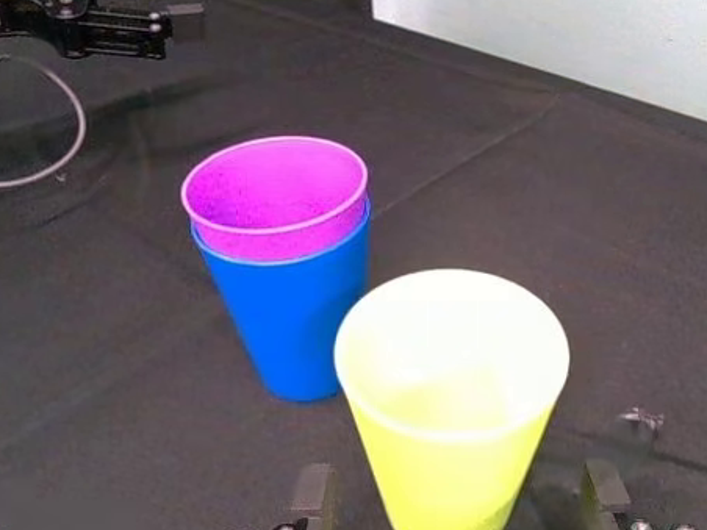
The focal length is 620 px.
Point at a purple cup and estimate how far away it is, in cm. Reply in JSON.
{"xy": [283, 196], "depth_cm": 24.8}
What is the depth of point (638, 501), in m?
0.223
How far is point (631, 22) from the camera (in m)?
0.725
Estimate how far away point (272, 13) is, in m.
0.657
